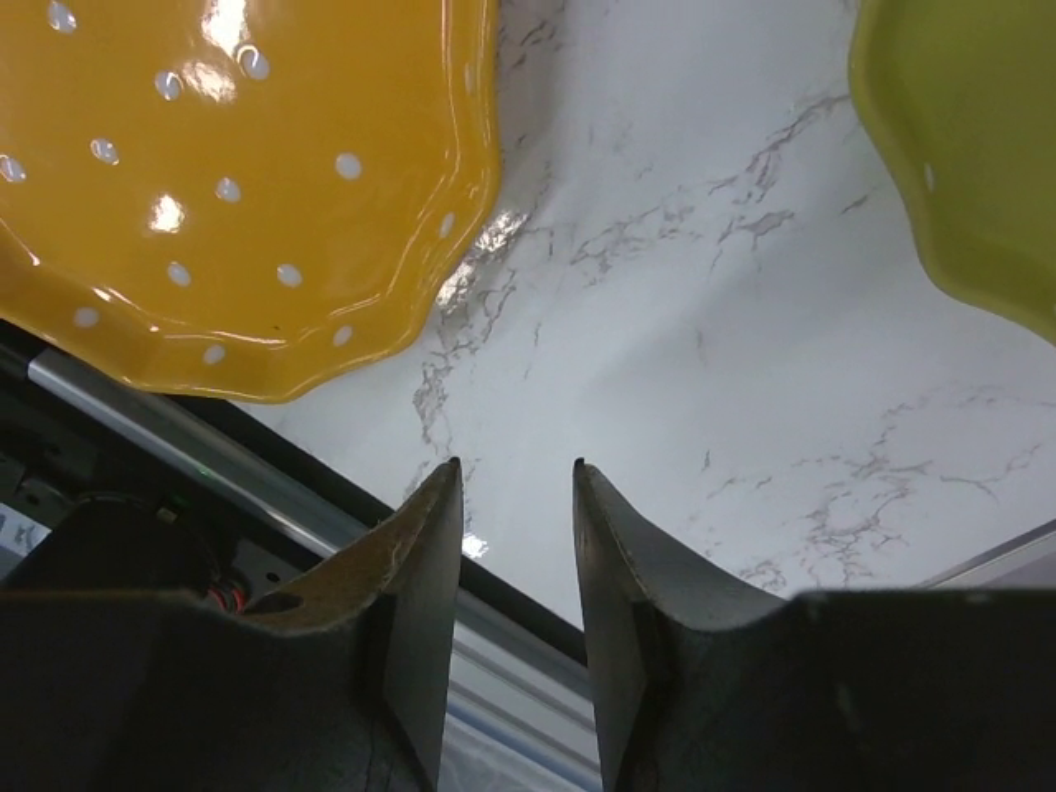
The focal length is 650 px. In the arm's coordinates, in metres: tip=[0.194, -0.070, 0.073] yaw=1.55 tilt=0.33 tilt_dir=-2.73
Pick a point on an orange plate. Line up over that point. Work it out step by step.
Orange plate: pixel (248, 185)
Spot straight below the gripper: (547, 349)
Gap right in the picture ≈ -0.085 m
Gap up in the picture ≈ 0.051 m
Picture right, in the arm's axes = (cos(yaw), sin(yaw)) = (cos(1.55), sin(1.55)) = (0.021, 1.000)
Picture up, in the arm's axes = (-sin(yaw), cos(yaw)) = (-1.000, 0.021)
Move = gap right × picture right + gap up × picture up = -0.085 × (0.021, 1.000) + 0.051 × (-1.000, 0.021) = (-0.053, -0.084) m
Goal = tip + move = (0.194, -0.070) + (-0.053, -0.084) = (0.141, -0.154) m
Length of the move = √((-0.053)² + (-0.084)²) = 0.099 m
Lined up before moving (within 0.02 m)? 0.099 ≥ 0.02, so no
